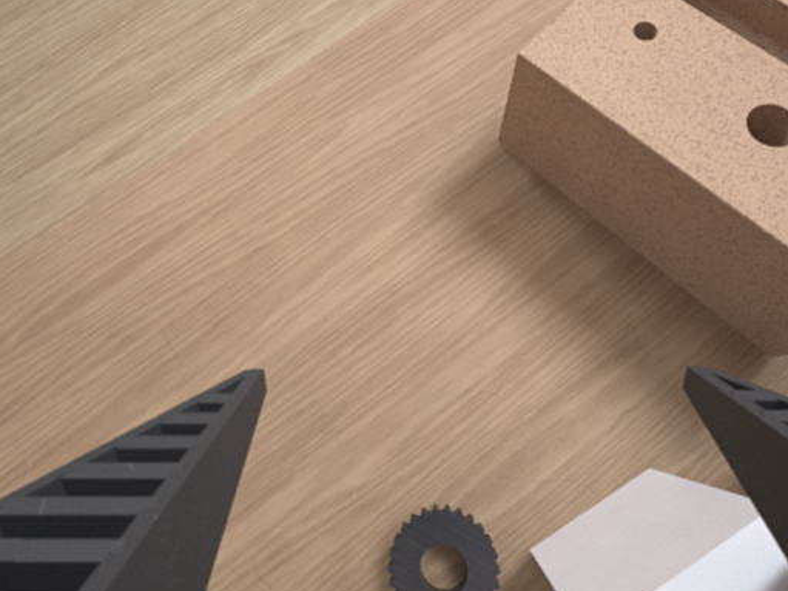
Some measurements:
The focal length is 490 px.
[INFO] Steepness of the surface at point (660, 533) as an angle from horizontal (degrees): 90
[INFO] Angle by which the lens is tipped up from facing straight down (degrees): 13
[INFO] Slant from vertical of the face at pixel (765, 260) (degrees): 0
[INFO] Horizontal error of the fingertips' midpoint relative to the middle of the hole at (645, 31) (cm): 14.4
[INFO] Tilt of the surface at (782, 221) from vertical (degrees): 90
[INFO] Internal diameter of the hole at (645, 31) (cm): 0.9
